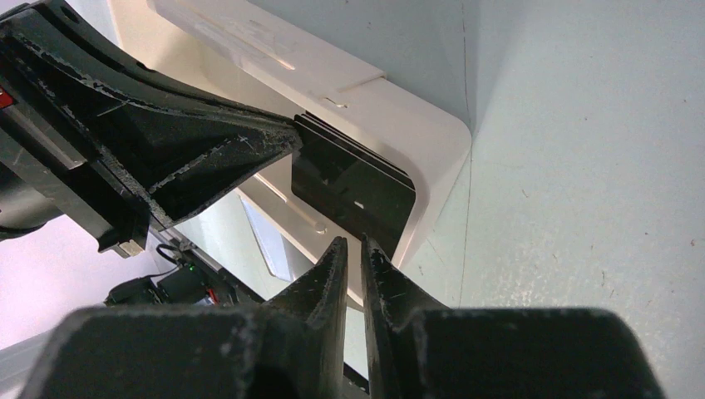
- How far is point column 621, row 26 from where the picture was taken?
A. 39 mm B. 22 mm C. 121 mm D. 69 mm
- C
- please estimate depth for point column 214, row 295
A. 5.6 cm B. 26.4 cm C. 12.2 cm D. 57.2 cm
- D
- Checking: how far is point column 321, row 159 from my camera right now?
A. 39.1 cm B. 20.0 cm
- B
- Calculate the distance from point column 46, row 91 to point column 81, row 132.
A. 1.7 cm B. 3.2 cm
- A
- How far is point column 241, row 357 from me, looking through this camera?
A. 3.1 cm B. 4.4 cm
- A
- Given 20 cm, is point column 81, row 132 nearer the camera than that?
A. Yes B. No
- A
